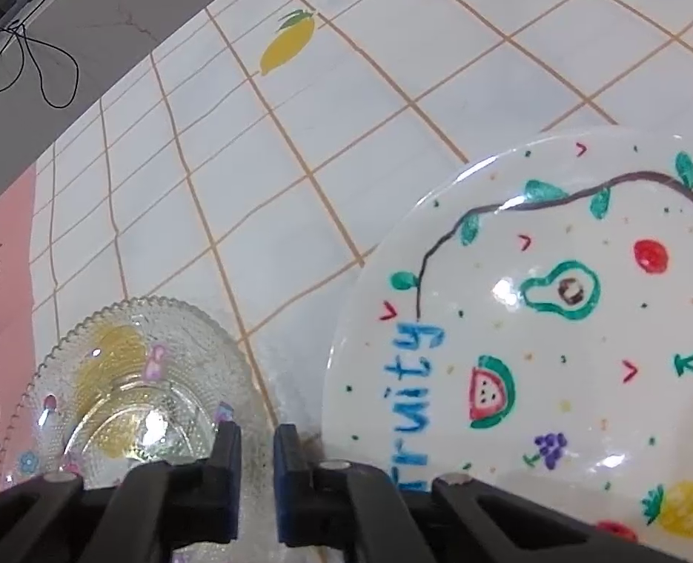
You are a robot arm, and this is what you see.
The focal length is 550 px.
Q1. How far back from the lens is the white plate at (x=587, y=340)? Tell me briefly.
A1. Roughly 0.132 m.

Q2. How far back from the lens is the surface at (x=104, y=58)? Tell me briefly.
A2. 1.143 m or so.

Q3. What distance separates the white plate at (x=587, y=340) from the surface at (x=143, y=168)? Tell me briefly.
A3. They're about 0.227 m apart.

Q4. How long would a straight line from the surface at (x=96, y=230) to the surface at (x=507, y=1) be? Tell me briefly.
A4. Around 0.226 m, point to point.

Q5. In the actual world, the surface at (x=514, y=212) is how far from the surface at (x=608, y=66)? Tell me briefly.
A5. That's roughly 0.073 m.

